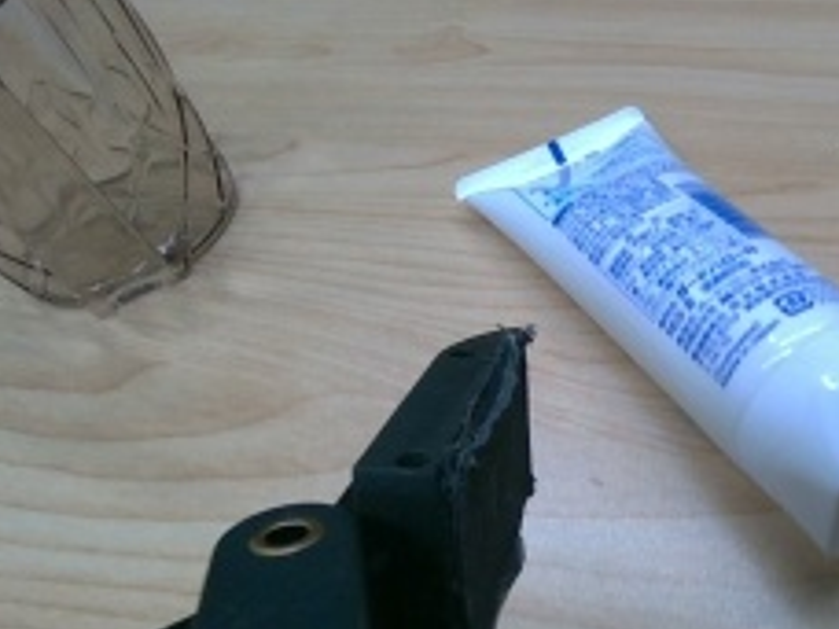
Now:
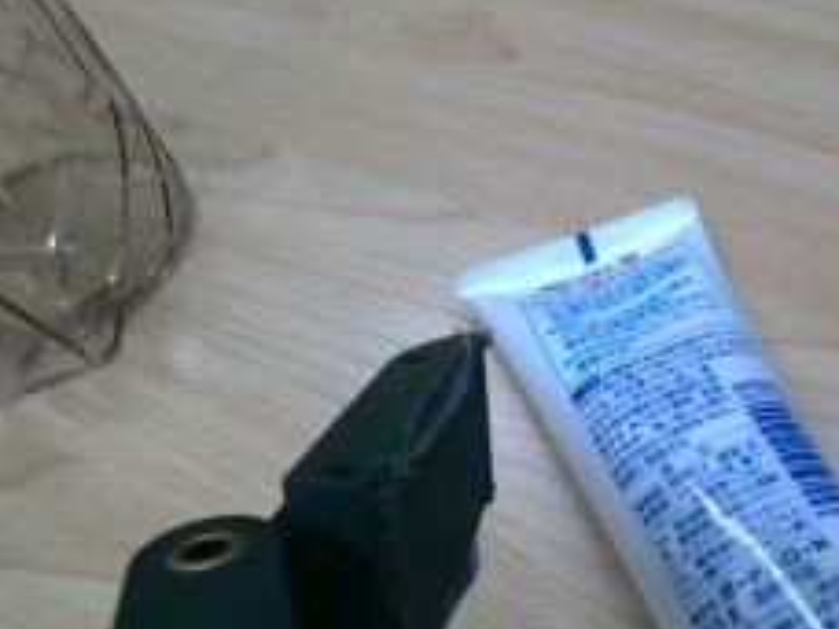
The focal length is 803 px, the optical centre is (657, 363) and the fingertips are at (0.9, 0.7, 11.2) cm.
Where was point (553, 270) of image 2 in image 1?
[534, 170]
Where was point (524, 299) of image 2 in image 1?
[515, 187]
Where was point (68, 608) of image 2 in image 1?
[164, 459]
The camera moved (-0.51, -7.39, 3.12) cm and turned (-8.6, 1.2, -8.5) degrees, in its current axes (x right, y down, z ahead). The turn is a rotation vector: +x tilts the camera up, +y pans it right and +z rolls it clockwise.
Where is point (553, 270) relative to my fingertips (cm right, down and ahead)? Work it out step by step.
Same point in image 1: (534, 170)
Lens distortion: small
Without the rotation = (534, 170) rotated by (8.6, -1.2, 8.5) degrees = (551, 18)
Shift in y = 18 - 270 = -252 px
Pixels from centre = 18 - 363 = -345 px
Depth = (focal length × move down - pixels from centre × move ahead) / shift = (803 × (-7.39) - (-345) × 3.12) / (-252) = (-5934.17 - (-1076.4)) / (-252) = -4857.77 / (-252) = 19.3 cm
Right of the camera = (x - centre x) × depth / focal length = (553 - 657) × 19.3 / 803 = -2.5 cm
Down from the camera = (y - centre y) × depth / focal length = (270 - 363) × 19.3 / 803 = -2.2 cm
From the fingertips = (right, down, depth) - fingertips = (-2.5, -2.2, 19.3) - (0.9, 0.7, 11.2) = (-3.4, -2.9, 8.1) cm
Is that point where the fingertips would close? no
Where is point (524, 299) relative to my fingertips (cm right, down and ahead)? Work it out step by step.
Same point in image 1: (515, 187)
Lens distortion: small
Without the rotation = (515, 187) rotated by (8.6, -1.2, 8.5) degrees = (529, 33)
Shift in y = 33 - 299 = -266 px
Pixels from centre = 33 - 363 = -330 px
Depth = (focal length × move down - pixels from centre × move ahead) / shift = (803 × (-7.39) - (-330) × 3.12) / (-266) = (-5934.17 - (-1029.6)) / (-266) = -4904.57 / (-266) = 18.4 cm
Right of the camera = (x - centre x) × depth / focal length = (524 - 657) × 18.4 / 803 = -3.0 cm
Down from the camera = (y - centre y) × depth / focal length = (299 - 363) × 18.4 / 803 = -1.5 cm
From the fingertips = (right, down, depth) - fingertips = (-3.0, -1.5, 18.4) - (0.9, 0.7, 11.2) = (-3.9, -2.2, 7.2) cm
Is that point where the fingertips would close? no
